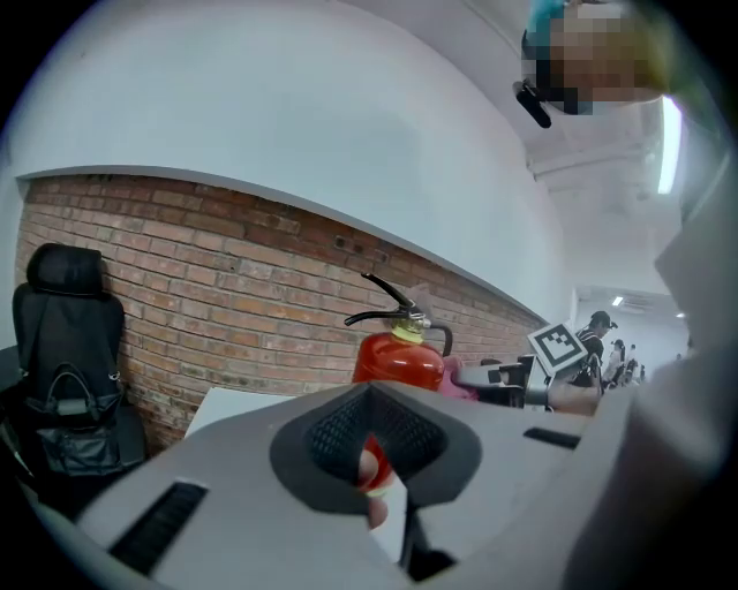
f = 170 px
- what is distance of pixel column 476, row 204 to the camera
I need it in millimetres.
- Estimated at 743 mm.
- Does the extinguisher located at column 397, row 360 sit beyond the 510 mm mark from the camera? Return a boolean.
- False
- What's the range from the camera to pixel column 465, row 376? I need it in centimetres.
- Somewhere near 23.3 cm.
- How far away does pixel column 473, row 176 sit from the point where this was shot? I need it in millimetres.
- Depth: 723 mm.
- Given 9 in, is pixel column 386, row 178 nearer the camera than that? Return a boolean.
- False
